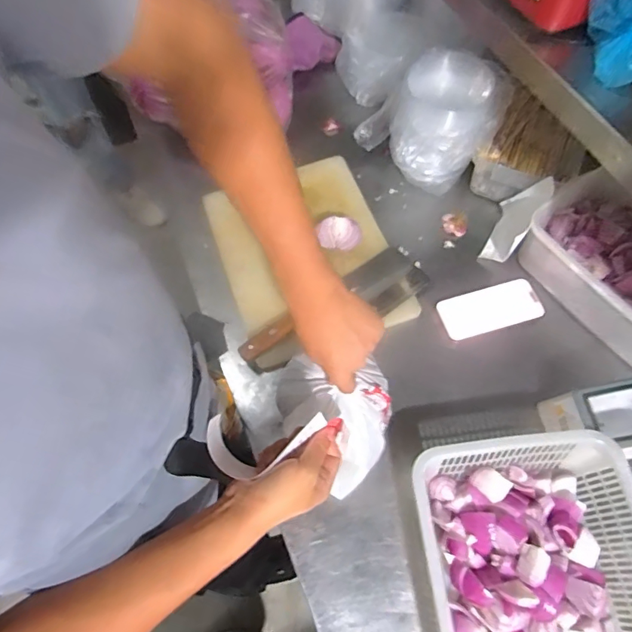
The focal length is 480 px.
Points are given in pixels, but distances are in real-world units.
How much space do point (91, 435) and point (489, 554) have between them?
1.692 feet

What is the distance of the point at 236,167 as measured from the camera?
0.403 metres

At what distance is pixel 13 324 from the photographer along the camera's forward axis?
0.742 feet

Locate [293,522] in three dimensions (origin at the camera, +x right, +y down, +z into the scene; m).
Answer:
(-0.033, 0.285, 0.633)

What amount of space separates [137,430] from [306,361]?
0.313 meters

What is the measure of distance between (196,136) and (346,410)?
0.336 metres

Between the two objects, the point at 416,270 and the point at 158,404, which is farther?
the point at 416,270

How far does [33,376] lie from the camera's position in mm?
238

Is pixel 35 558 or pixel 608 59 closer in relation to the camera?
pixel 35 558

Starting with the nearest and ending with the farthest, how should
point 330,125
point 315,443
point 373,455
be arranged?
point 315,443, point 373,455, point 330,125

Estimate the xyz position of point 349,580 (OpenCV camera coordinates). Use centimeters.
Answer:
(4.3, 34.4, 59.4)

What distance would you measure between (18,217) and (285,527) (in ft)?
1.765

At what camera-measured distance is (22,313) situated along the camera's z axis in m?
0.231

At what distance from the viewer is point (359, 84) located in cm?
95.8

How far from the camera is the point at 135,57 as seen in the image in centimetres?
32.9

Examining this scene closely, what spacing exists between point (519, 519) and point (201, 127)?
0.568m

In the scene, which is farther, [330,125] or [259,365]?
[330,125]

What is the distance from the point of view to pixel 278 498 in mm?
441

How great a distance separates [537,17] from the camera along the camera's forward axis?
0.570 m

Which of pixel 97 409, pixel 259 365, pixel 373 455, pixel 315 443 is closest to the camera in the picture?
pixel 97 409

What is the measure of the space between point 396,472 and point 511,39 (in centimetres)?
56.2

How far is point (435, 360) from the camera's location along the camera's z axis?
742 millimetres

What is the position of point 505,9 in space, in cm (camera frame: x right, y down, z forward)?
(22.2, -35.8, 59.6)
